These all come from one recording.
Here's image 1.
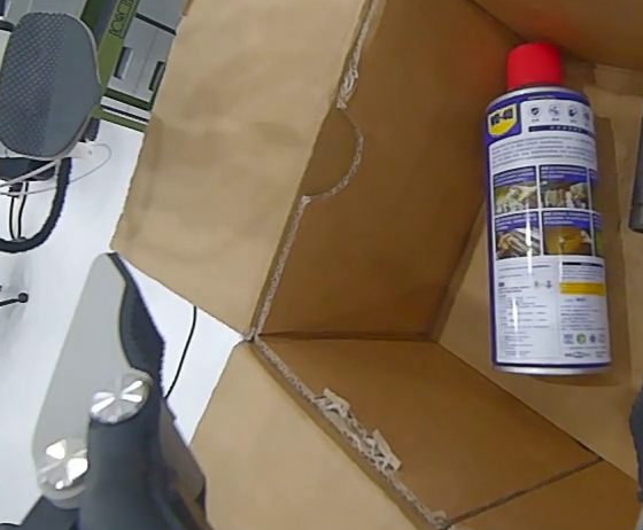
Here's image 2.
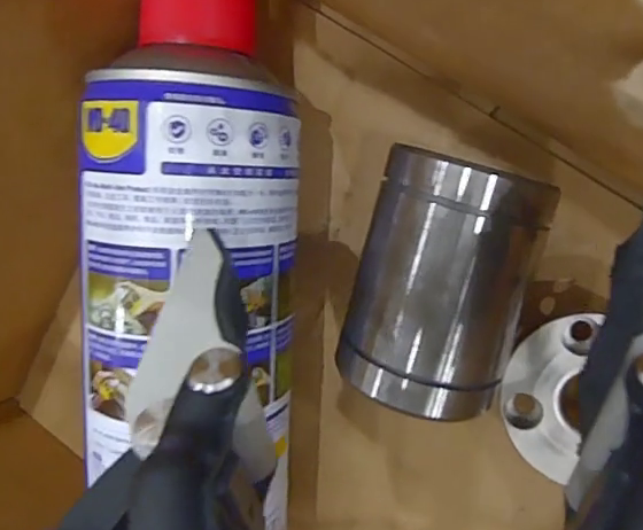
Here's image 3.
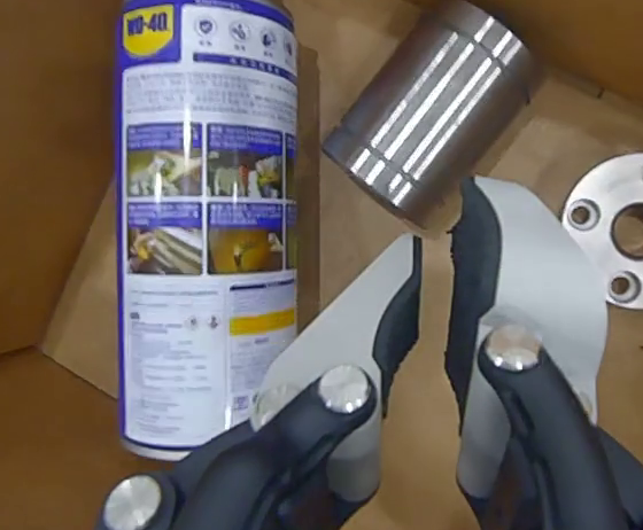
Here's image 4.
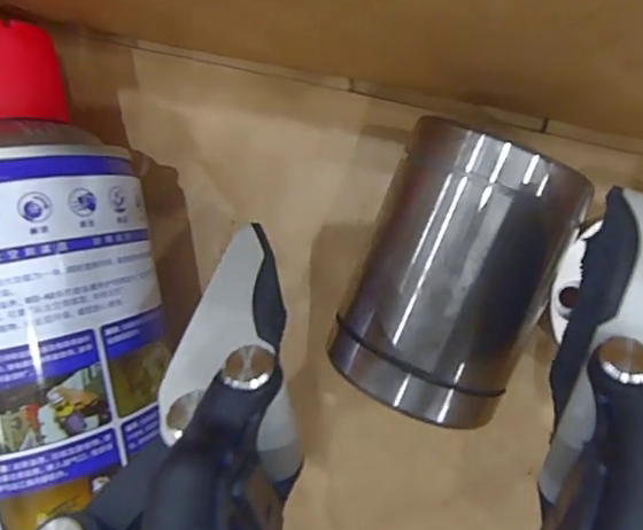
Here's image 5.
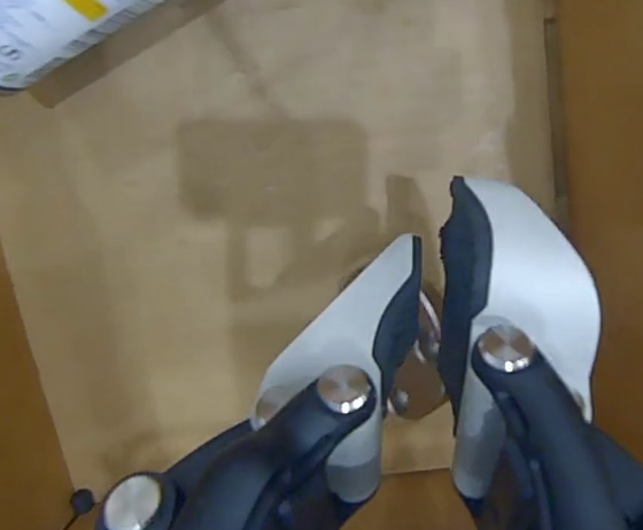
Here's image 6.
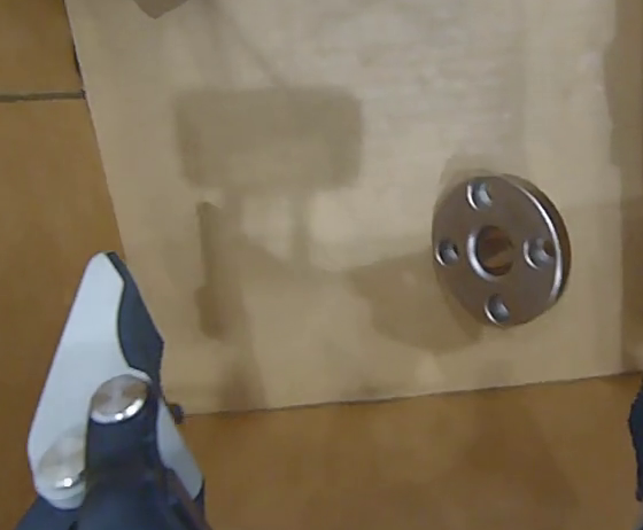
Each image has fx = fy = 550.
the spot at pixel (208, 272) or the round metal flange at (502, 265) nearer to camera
round metal flange at (502, 265)
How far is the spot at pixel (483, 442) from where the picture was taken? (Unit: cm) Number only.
20.8
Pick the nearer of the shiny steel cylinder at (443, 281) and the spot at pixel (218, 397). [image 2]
spot at pixel (218, 397)
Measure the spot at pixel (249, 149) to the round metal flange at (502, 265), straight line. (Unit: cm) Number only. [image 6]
10.8
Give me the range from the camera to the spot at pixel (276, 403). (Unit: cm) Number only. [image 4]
9.0
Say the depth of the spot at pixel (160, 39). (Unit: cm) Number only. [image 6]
21.1
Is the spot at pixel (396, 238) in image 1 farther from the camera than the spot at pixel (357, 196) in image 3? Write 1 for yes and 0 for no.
1
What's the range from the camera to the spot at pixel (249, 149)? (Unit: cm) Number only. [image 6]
21.9
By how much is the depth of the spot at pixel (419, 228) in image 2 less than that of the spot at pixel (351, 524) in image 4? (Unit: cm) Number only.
5.4
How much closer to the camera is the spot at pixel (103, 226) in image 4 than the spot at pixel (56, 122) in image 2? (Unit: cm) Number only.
4.9
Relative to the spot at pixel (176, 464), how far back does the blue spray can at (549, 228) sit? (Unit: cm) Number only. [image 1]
18.7
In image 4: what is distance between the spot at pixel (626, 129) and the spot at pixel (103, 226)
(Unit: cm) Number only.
14.6
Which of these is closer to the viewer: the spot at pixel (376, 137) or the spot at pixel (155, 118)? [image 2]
spot at pixel (155, 118)
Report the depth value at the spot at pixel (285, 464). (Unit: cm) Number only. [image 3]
7.9
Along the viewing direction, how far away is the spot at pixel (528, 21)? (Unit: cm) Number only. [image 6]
19.0
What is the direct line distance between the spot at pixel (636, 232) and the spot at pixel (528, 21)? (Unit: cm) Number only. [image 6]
9.5
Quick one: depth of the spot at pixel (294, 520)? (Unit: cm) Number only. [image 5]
8.5
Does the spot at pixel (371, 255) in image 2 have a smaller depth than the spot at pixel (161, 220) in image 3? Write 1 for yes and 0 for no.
1
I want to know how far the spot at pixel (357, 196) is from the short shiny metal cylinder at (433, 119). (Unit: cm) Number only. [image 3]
6.4
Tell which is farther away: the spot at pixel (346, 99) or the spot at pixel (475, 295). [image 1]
spot at pixel (475, 295)
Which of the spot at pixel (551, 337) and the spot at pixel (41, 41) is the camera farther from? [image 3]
spot at pixel (41, 41)
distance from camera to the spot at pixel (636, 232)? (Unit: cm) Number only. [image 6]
20.6
